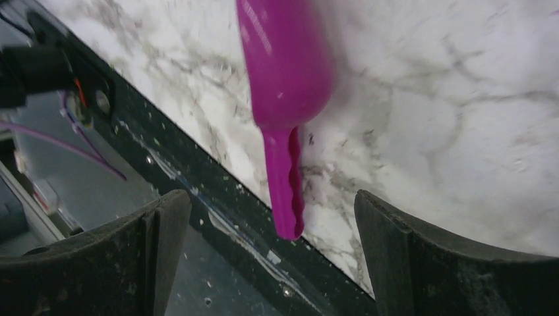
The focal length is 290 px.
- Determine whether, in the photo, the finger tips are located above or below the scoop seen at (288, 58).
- below
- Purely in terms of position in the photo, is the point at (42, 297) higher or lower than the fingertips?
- lower
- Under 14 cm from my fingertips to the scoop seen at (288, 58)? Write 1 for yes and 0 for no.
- 1
